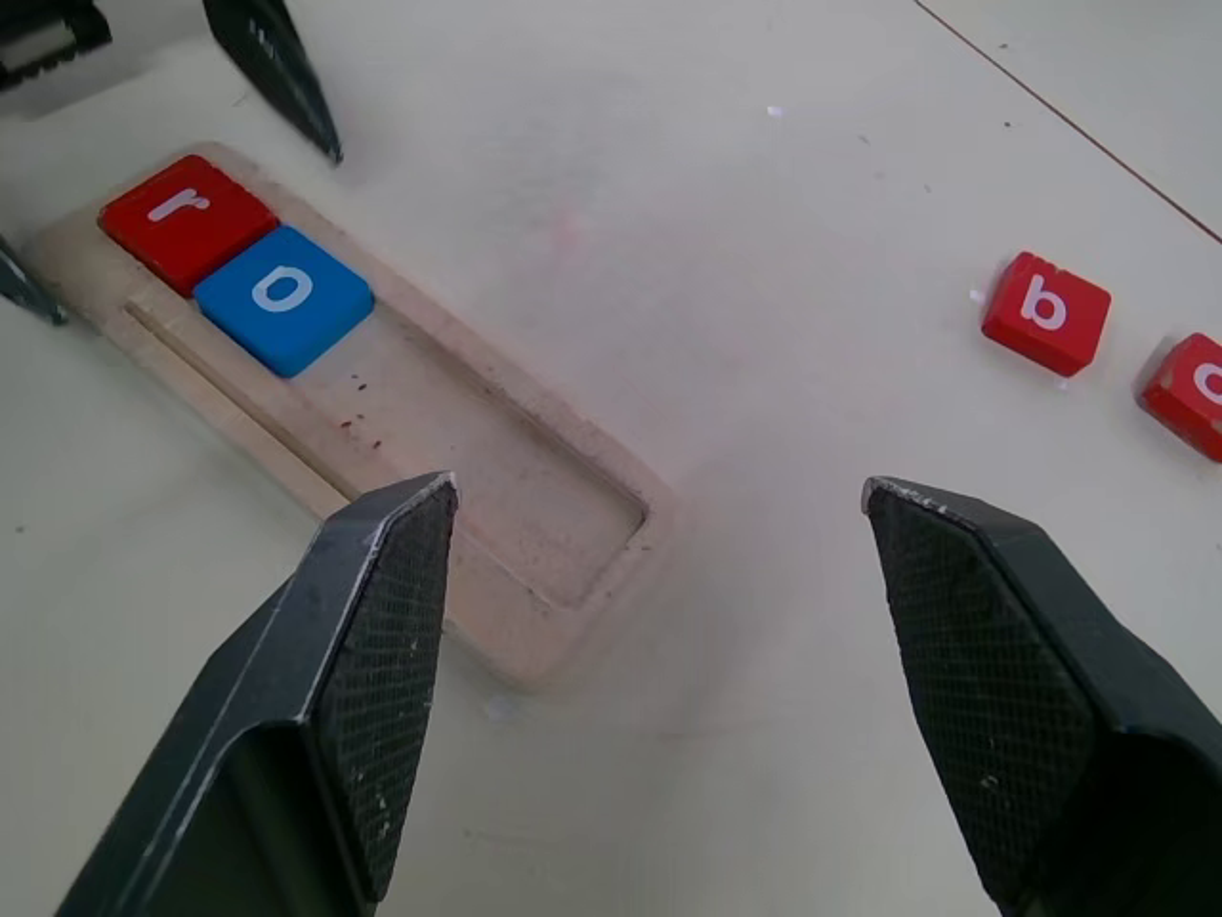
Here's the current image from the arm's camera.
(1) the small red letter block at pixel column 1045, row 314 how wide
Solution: Approx. 3.1cm.
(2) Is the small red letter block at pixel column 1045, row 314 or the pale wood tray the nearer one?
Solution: The pale wood tray.
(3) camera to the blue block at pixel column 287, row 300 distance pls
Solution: Approx. 18.6cm.
